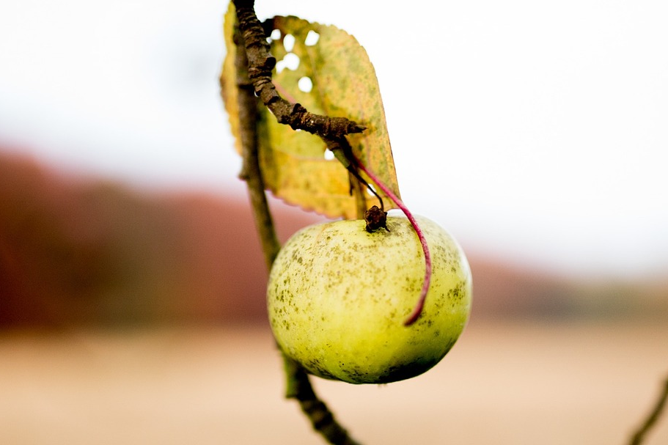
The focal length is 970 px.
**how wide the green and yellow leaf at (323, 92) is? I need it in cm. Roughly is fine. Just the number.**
3

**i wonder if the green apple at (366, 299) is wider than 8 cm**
no

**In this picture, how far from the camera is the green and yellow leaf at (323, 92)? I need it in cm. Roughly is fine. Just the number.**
21

